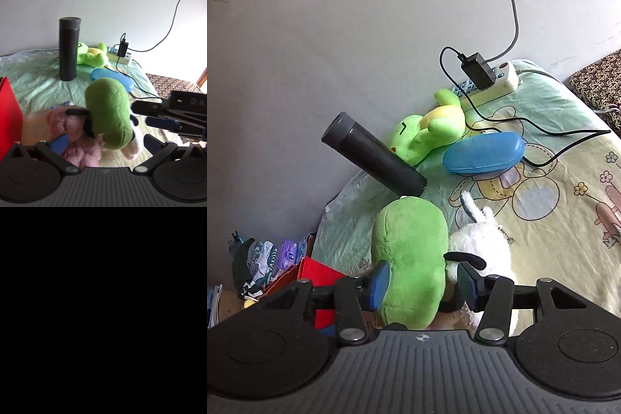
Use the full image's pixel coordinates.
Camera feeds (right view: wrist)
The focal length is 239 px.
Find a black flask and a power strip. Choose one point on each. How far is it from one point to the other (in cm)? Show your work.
Black flask: pixel (376, 156), depth: about 39.0 cm
Power strip: pixel (499, 88), depth: about 41.9 cm
Gap in the image plane: about 27.6 cm
Depth gap = 41.9 - 39.0 = 2.9 cm
Total distance = sqrt(gap in the image plane^2 + depth gap^2) = sqrt(27.6^2 + 2.9^2) = 27.8 cm
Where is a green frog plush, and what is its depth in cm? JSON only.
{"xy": [423, 130], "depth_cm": 43.2}
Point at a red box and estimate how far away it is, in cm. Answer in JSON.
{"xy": [318, 276], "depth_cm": 34.6}
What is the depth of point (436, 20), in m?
0.423
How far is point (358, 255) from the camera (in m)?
0.489
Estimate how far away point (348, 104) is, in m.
0.575
